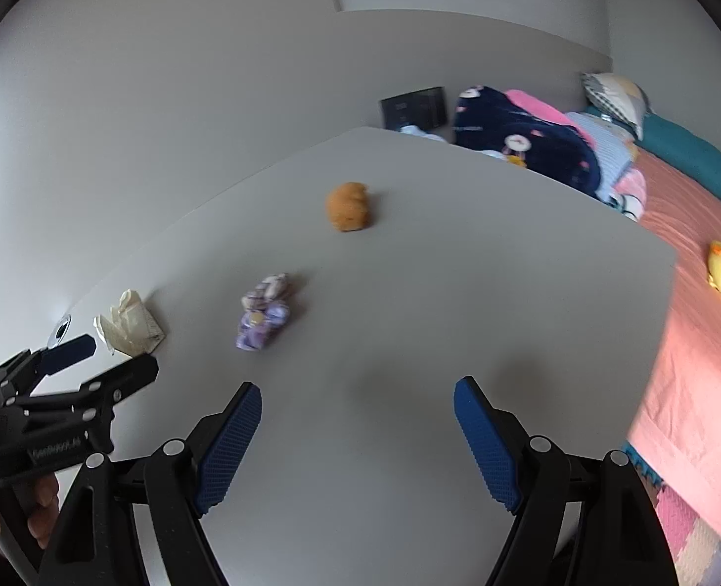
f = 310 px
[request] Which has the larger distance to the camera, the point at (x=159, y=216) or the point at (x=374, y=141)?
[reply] The point at (x=374, y=141)
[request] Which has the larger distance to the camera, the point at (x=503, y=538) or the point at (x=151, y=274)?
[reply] The point at (x=151, y=274)
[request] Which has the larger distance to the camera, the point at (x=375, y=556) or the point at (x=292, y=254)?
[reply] The point at (x=292, y=254)
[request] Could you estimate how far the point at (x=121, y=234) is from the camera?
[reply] Around 0.317 m
